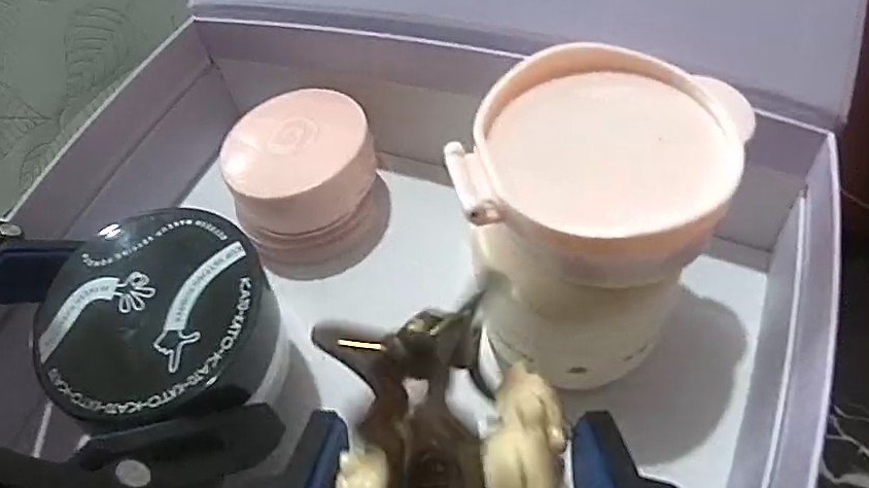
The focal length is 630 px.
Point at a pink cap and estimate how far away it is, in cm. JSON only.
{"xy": [300, 165], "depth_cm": 18.8}
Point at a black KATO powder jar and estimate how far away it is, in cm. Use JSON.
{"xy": [157, 322], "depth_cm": 14.2}
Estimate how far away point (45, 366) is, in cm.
13.3
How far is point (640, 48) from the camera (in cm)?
15.8
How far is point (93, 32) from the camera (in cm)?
67.3
